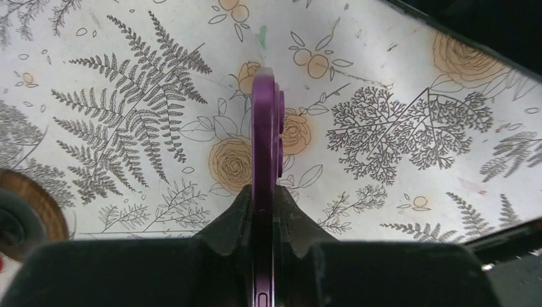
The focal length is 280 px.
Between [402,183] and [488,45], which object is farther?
[402,183]

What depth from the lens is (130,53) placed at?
0.170m

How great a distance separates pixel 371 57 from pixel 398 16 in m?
0.023

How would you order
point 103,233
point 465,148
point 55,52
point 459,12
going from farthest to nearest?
point 103,233
point 55,52
point 465,148
point 459,12

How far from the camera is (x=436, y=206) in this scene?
6.52 inches

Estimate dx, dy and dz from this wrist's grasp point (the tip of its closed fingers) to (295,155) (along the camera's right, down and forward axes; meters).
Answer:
(0.017, -0.020, 0.023)

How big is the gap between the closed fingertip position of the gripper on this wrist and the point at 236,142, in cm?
4.4

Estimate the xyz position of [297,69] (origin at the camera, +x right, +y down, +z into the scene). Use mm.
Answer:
(14, -49, 155)

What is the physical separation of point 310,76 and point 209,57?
61 millimetres

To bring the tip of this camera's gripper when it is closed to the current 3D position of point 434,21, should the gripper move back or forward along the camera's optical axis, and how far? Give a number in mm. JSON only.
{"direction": "back", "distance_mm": 23}

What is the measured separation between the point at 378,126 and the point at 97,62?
18.1cm

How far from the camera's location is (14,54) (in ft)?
0.611

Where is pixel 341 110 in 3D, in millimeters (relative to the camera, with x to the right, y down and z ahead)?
(40, -26, 158)

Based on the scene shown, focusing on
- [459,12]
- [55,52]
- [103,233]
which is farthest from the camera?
[103,233]

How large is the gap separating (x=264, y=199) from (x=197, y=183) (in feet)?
0.349

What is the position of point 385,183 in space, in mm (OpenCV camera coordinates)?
(69, 16, 167)

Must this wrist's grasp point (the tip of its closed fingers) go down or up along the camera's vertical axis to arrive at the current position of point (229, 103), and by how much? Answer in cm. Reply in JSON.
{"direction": "up", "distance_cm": 5.1}

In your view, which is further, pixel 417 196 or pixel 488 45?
pixel 417 196

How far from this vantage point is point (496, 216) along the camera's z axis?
16.1cm

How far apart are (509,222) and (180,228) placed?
0.216m

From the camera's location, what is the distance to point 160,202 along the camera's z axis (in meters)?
0.205

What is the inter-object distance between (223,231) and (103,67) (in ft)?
0.514

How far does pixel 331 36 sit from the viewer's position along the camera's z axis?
0.478 feet

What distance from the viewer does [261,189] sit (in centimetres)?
9.7

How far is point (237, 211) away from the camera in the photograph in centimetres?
10.1

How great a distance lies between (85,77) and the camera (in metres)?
0.182
